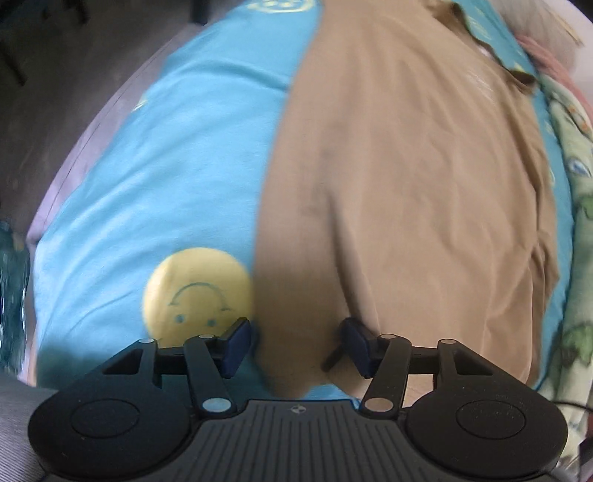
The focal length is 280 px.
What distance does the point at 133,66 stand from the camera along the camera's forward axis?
1.806 feet

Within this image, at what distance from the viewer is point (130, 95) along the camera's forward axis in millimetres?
550

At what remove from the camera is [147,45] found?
1.851 feet

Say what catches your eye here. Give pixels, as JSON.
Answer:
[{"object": "shirt", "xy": [408, 193]}]

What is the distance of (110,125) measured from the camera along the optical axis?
536mm
